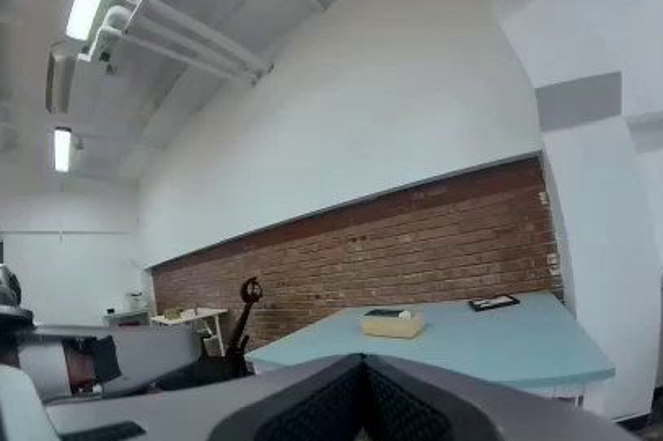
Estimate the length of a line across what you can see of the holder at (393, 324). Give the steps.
Actual span ≈ 25.5 cm
Edges: (360, 323), (422, 323)
Span in the image = 422 - 360 = 62 px
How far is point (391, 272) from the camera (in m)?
1.497
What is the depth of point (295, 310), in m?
1.875
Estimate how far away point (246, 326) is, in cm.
219.2
